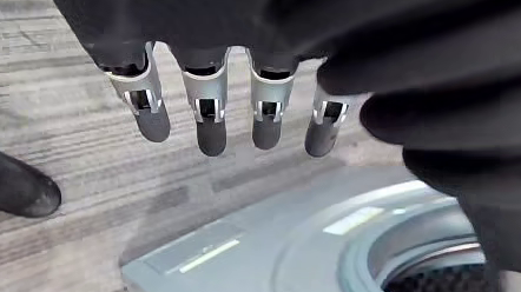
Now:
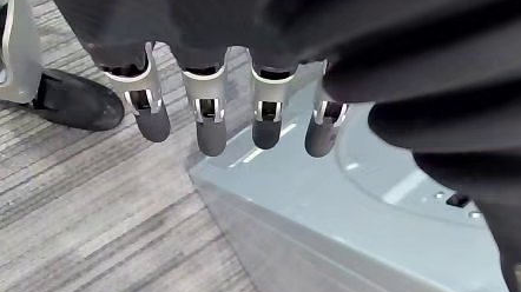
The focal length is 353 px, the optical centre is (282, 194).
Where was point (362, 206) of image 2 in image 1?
out of view
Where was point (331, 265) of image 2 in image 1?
out of view
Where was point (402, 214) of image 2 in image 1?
out of view
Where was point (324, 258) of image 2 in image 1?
out of view
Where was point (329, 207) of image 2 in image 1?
out of view
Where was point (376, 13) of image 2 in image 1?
on the gripper
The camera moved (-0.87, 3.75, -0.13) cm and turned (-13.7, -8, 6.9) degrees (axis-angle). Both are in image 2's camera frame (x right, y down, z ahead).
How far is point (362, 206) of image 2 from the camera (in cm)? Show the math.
Same point in image 1: out of view, so can't triangulate
Depth ≈ 26.7 cm
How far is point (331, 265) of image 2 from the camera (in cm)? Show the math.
Same point in image 1: out of view, so can't triangulate
Depth ≈ 29.3 cm
